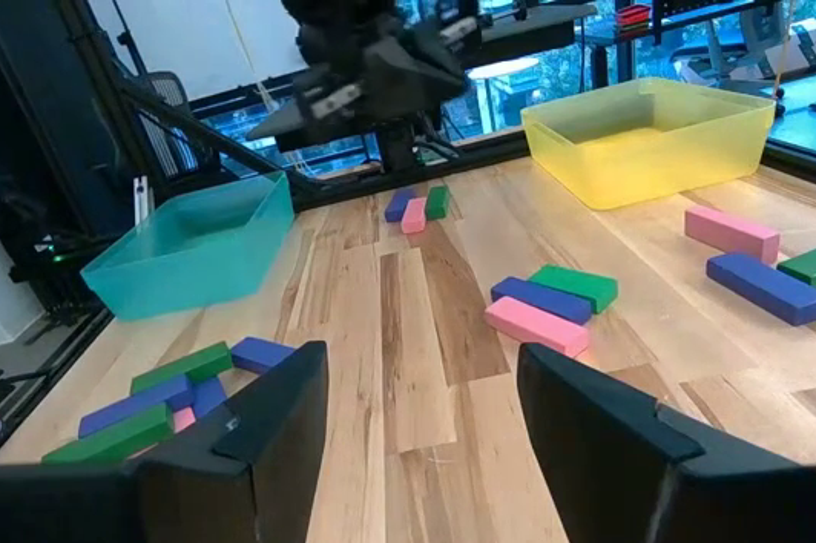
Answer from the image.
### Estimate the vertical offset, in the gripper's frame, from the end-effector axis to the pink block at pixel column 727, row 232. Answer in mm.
The TCP, moving up or down in the end effector's frame to center on the pink block at pixel column 727, row 232, needs to go 46 mm down.

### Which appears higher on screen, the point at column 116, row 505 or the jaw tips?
In the image, the jaw tips appear higher than the point at column 116, row 505.

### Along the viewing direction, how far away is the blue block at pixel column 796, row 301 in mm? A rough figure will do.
I'd say 302 mm.

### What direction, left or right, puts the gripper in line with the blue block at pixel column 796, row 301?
That's right.

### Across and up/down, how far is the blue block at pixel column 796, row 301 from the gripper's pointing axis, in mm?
In the gripper's frame, pointing the fingers straight at the blue block at pixel column 796, row 301 calls for a shift of 237 mm to the right and 65 mm down.

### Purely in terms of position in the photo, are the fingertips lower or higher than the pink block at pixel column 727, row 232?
The fingertips are lower in the photo.

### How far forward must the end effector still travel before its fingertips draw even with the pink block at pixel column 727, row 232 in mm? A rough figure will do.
273 mm in the pointing direction.

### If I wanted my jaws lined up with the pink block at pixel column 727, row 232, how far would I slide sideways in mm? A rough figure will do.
Roughly 248 mm to the right for the pink block at pixel column 727, row 232.

